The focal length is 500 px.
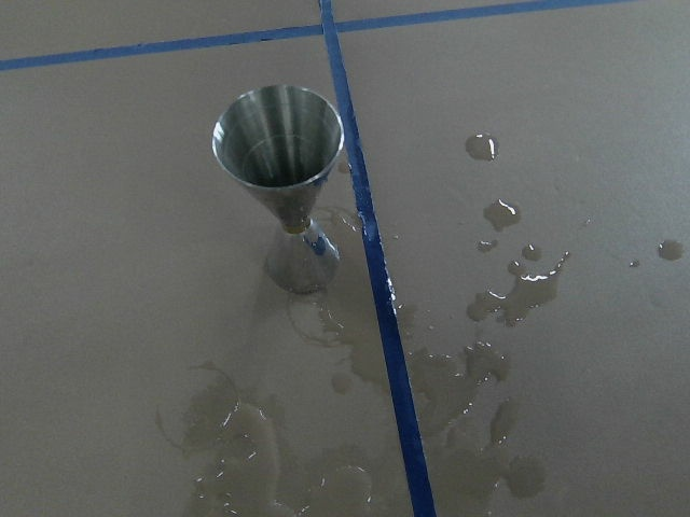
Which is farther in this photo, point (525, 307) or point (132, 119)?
point (132, 119)

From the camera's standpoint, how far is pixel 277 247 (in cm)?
29.1

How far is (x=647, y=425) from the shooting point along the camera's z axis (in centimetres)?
25.3

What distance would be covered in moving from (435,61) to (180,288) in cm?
22.9

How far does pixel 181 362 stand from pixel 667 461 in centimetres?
25.1

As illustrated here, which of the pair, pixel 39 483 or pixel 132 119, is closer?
pixel 39 483

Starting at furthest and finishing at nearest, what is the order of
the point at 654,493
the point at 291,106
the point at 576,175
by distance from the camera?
the point at 576,175 > the point at 654,493 > the point at 291,106

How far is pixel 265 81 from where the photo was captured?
342 millimetres

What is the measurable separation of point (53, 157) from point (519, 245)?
0.962 feet

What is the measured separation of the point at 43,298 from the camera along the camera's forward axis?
0.916ft

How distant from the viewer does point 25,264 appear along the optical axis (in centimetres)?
28.8

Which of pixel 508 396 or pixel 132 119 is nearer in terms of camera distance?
pixel 508 396

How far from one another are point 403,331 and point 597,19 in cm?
28.1

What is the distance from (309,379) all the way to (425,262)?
9.3 centimetres

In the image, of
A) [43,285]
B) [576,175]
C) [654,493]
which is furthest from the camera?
[576,175]

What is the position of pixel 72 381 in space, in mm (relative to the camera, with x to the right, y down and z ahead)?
(-142, 63, 261)

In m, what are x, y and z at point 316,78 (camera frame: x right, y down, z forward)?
(-0.020, -0.126, 0.344)

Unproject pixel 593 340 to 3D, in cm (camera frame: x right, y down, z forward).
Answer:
(13.4, 4.3, 27.1)

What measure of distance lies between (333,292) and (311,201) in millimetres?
84

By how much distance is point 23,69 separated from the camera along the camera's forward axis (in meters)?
0.346

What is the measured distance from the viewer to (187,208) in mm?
302

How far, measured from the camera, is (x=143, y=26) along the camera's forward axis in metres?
0.363

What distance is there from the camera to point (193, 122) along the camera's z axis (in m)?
0.328
